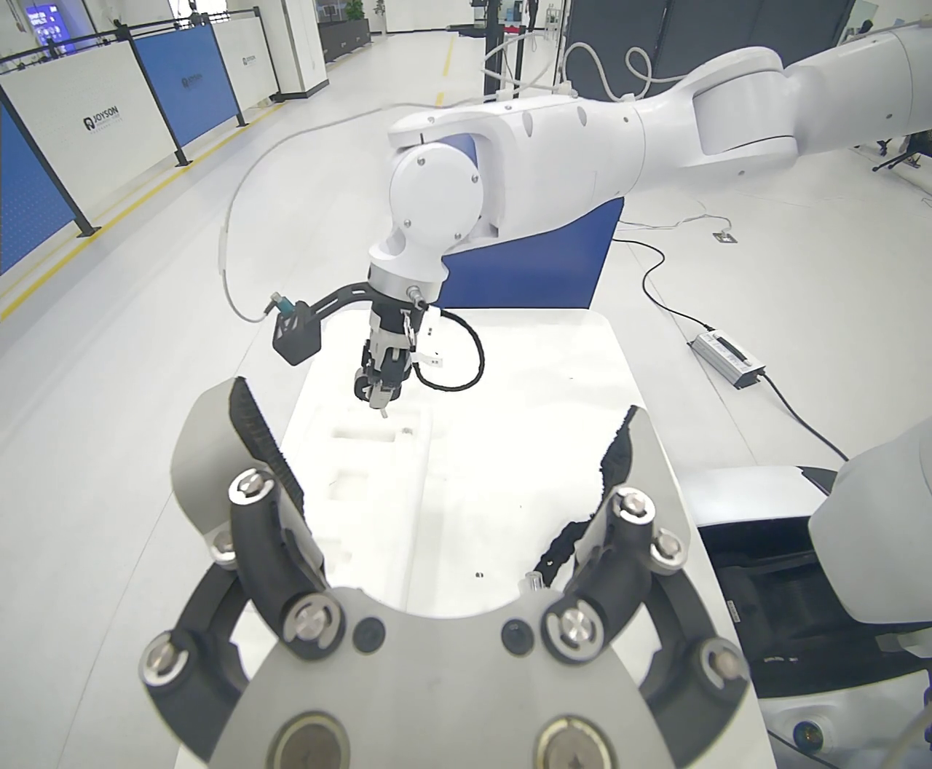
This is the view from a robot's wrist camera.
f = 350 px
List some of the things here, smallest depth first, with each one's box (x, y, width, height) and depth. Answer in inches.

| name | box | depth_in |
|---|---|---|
| blue partition panel | [438, 199, 185, 109] | 29.1 |
| silver power adapter | [690, 330, 75, 59] | 54.4 |
| blue partition panel | [135, 25, 102, 121] | 127.2 |
| white partition panel | [213, 17, 65, 93] | 156.2 |

